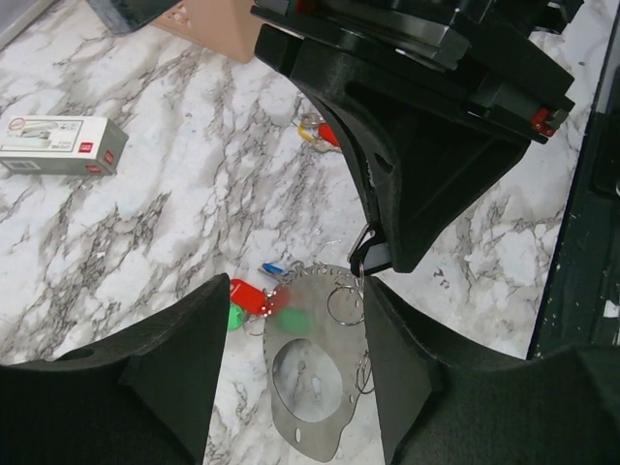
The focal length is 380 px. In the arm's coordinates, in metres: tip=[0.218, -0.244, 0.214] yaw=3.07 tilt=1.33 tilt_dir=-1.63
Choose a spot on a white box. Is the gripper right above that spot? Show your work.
White box: at (84, 145)
Where the gripper would land: (313, 360)
Offset right in the image ≈ -0.233 m
Offset up in the image ≈ 0.205 m
Image right, in the arm's axes = (cos(yaw), sin(yaw)) = (cos(3.07), sin(3.07)) = (-0.997, 0.072)
Image up, in the arm's axes = (-sin(yaw), cos(yaw)) = (-0.072, -0.997)
Move = offset right · image right + offset up · image up = -0.233 · (-0.997, 0.072) + 0.205 · (-0.072, -0.997) = (0.218, -0.221) m
Target = tip + move = (0.218, -0.244) + (0.218, -0.221) = (0.436, -0.465) m
Distance to move = √(0.218² + (-0.221)²) = 0.310 m
Lined up (within 0.02 m)? 0.310 ≥ 0.02, so no
